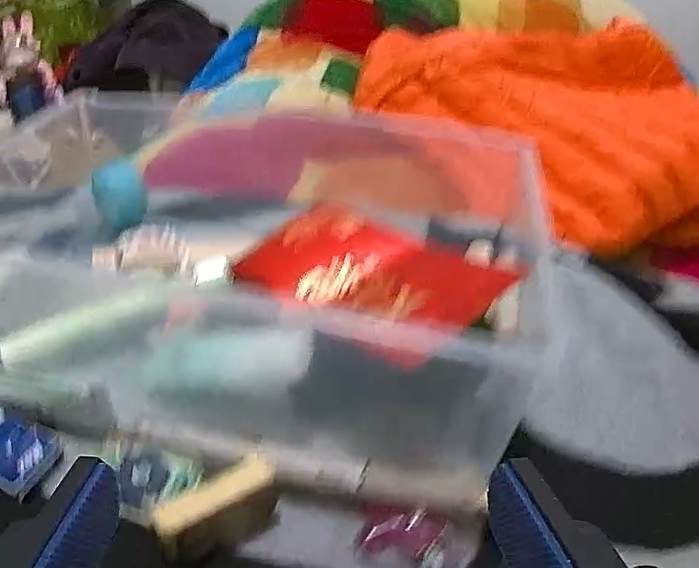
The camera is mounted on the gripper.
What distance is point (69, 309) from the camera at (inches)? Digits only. 7
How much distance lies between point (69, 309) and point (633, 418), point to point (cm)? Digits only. 23
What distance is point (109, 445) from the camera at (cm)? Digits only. 18
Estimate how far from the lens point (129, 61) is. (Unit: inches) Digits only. 36
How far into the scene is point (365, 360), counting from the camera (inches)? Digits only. 6
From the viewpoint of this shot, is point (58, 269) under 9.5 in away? Yep
